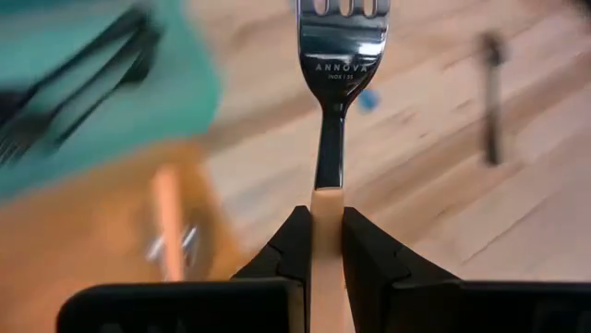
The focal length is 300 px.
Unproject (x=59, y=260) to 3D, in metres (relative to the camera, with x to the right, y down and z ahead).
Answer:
(-0.198, 0.075, 0.245)

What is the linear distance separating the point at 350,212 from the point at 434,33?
40.1 cm

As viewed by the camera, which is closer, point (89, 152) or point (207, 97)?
point (89, 152)

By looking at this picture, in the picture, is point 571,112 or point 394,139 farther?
point 571,112

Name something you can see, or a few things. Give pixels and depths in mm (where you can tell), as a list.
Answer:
- tines (336,9)
- orange-handled fork (337,55): 107 mm

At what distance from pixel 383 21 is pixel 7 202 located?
1.058 feet

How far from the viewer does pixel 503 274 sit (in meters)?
0.318

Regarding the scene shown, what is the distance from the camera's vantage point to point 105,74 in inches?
11.84

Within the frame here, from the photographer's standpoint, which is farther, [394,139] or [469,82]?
[469,82]

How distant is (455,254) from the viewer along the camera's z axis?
31.4 cm

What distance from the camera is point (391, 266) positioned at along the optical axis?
64 mm

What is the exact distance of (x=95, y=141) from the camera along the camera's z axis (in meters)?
0.279

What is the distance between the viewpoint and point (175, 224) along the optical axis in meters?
0.245

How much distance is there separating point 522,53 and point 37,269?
0.619 metres

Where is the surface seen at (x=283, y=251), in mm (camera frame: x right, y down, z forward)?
(-4, 19, 71)

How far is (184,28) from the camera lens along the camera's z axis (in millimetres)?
335

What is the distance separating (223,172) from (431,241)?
22.8cm

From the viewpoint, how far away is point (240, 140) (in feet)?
1.010
